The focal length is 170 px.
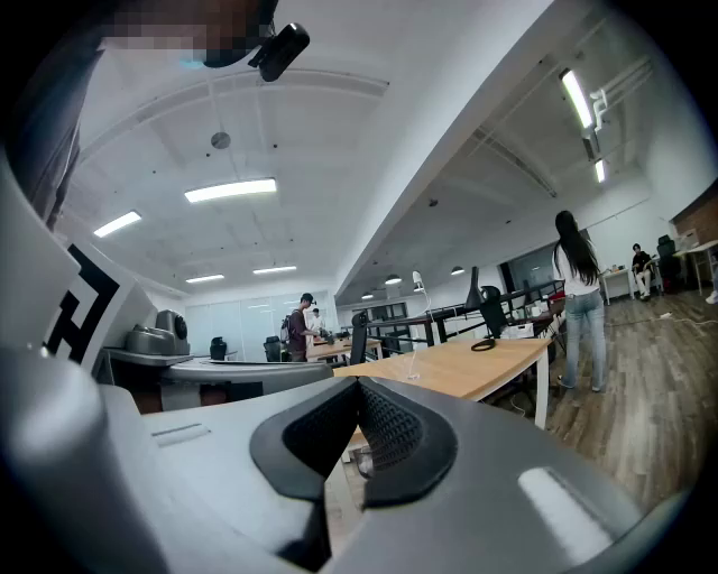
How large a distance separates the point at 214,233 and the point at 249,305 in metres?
2.408

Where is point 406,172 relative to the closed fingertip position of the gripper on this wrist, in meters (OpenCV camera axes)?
(0.426, -1.109, 1.198)

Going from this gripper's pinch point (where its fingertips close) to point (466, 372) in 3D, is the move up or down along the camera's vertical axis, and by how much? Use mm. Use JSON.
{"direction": "down", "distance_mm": 308}

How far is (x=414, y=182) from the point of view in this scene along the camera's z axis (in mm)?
1284

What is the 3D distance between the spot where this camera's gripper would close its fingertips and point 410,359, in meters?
1.086

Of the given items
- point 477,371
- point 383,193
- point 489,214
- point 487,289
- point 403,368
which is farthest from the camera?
point 489,214

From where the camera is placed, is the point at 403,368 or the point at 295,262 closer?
the point at 403,368

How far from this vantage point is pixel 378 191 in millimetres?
1925

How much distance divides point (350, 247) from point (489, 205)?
3.955 m

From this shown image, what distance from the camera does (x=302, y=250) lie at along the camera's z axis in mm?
4988

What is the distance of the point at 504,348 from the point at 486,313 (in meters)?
0.682

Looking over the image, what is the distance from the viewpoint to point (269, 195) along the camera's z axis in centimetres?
270.7

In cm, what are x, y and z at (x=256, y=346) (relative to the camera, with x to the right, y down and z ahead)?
(-314.8, 173.7, 455.4)

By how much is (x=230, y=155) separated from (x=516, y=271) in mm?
7673

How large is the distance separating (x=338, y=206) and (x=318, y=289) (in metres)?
2.924

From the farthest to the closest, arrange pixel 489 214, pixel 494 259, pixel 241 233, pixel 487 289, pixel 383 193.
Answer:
pixel 494 259 → pixel 489 214 → pixel 241 233 → pixel 383 193 → pixel 487 289

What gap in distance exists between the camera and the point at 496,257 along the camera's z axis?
4672mm

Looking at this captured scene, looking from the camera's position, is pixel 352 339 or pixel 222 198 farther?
pixel 222 198

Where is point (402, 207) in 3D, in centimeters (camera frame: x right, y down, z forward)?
(44.3, -85.9, 163.7)

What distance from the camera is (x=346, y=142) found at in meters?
2.015

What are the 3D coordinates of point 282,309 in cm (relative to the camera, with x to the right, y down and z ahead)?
(-245.1, 63.1, 505.8)

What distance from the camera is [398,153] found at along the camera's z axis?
1.379m

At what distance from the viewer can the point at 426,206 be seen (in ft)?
11.523

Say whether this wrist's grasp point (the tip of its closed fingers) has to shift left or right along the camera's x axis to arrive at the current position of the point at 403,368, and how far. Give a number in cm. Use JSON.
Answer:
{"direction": "right", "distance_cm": 25.6}

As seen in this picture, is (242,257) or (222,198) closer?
(222,198)

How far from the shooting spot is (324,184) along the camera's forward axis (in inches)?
108.36

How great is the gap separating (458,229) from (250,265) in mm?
6767
